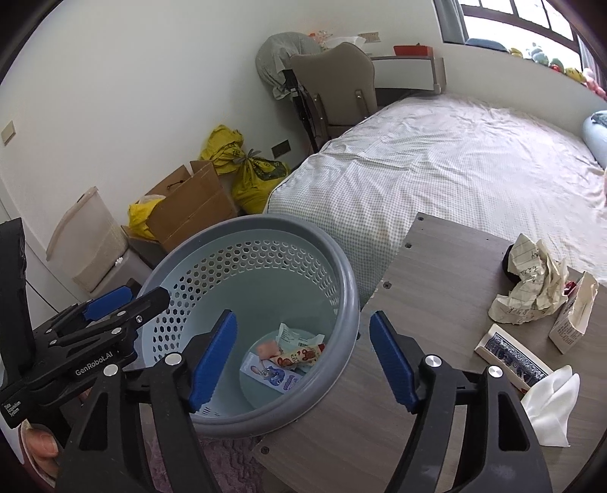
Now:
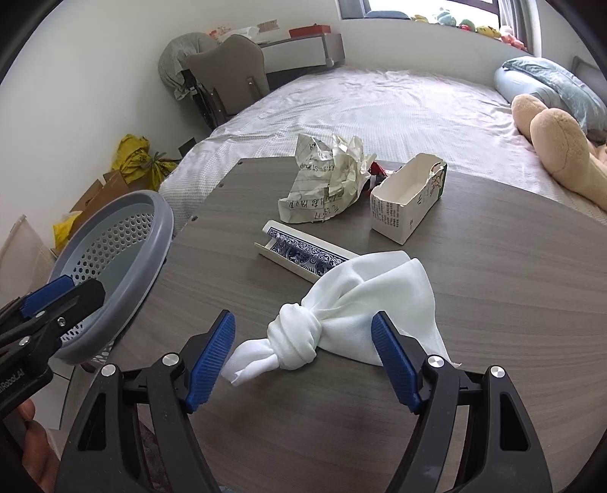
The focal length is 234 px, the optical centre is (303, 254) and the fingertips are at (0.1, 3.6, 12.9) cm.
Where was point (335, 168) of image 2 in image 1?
[545, 283]
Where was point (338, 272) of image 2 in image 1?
[544, 387]
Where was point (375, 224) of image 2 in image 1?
[553, 336]
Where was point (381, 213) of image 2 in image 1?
[566, 334]
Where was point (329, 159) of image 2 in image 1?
[544, 273]
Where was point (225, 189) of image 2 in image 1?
[413, 253]
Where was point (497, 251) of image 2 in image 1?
out of view
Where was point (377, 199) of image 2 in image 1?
[570, 325]
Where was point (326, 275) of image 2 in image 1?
[535, 388]
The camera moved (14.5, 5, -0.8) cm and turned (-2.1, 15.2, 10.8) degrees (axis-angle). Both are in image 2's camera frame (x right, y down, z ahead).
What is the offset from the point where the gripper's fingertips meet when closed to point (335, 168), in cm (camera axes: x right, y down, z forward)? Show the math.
Same point in image 1: (545, 283)
Lens distortion: too large to triangulate
Estimated depth: about 16.8 cm
Right of the camera: about 2.4 cm
Down from the camera: about -6.5 cm
From the fingertips = (right, down, depth) - fingertips = (2.4, -6.5, 16.8) - (0.1, 3.6, 12.9) = (2.3, -10.1, 3.9) cm
Between the fingers? no
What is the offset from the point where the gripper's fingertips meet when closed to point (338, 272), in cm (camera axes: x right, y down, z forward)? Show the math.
Same point in image 1: (544, 387)
Lens distortion: too large to triangulate
Estimated depth: about 12.9 cm
Right of the camera = (x - centre x) * depth / focal length = (338 - 303) * 12.9 / 234 = 1.9 cm
Down from the camera = (y - centre y) * depth / focal length = (272 - 254) * 12.9 / 234 = 1.0 cm
From the fingertips = (right, down, depth) - fingertips = (1.9, 1.0, 12.9) - (0.1, 3.6, 12.9) = (1.8, -2.6, 0.0) cm
Between the fingers? no
